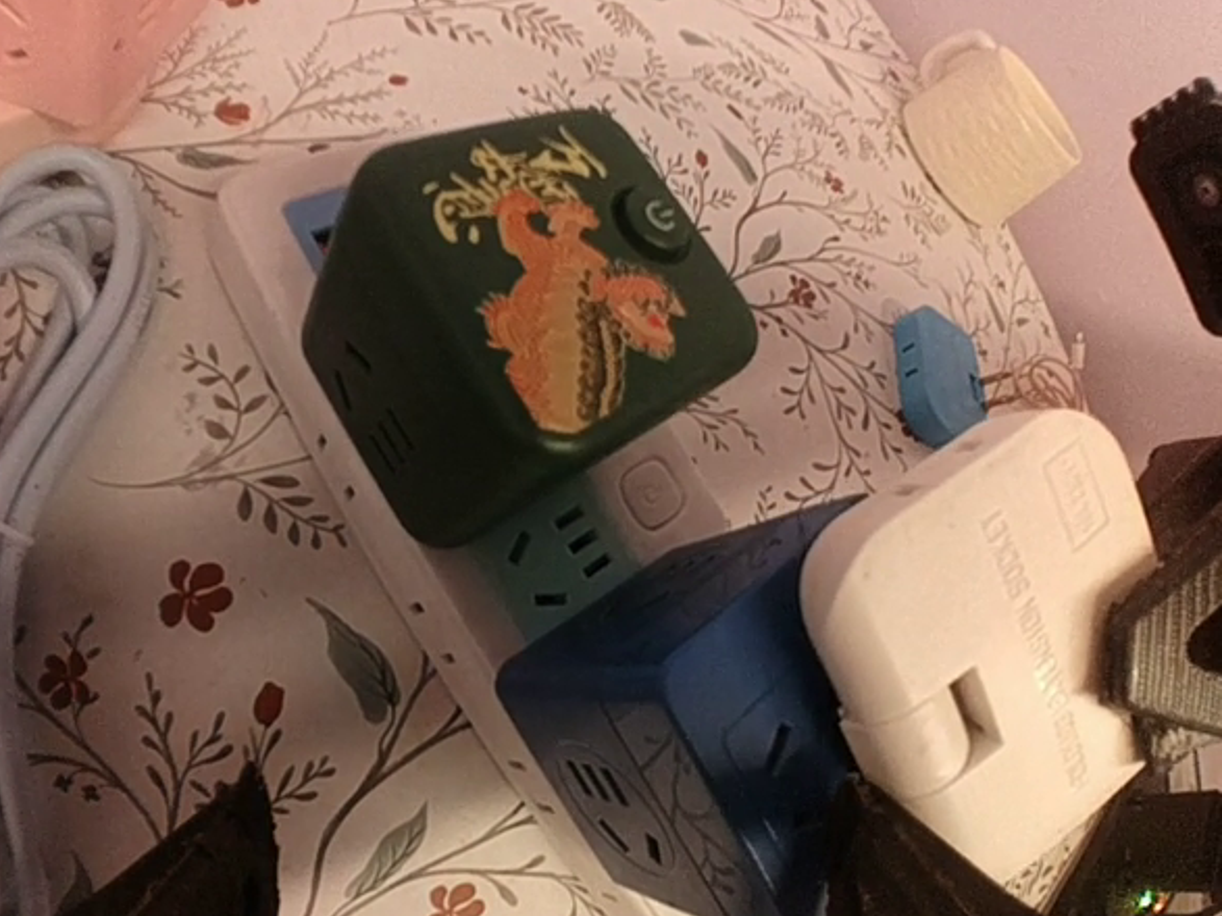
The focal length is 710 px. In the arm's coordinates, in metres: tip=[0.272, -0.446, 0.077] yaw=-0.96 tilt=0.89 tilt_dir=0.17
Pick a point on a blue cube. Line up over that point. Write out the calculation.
Blue cube: pixel (702, 731)
Going straight down, the gripper lands at: (411, 782)
Gap right in the picture ≈ 0.013 m
Gap up in the picture ≈ 0.014 m
Picture right, in the arm's axes = (cos(yaw), sin(yaw)) = (cos(-0.96), sin(-0.96)) = (0.574, -0.819)
Picture up, in the arm's axes = (-sin(yaw), cos(yaw)) = (0.819, 0.574)
Move = gap right * picture right + gap up * picture up = 0.013 * (0.574, -0.819) + 0.014 * (0.819, 0.574) = (0.019, -0.003) m
Target = tip + move = (0.272, -0.446) + (0.019, -0.003) = (0.291, -0.449) m
Distance to move = sqrt(0.019^2 + (-0.003)^2) = 0.019 m
Lined up to begin with (within 0.02 m)? 0.019 < 0.02, so yes
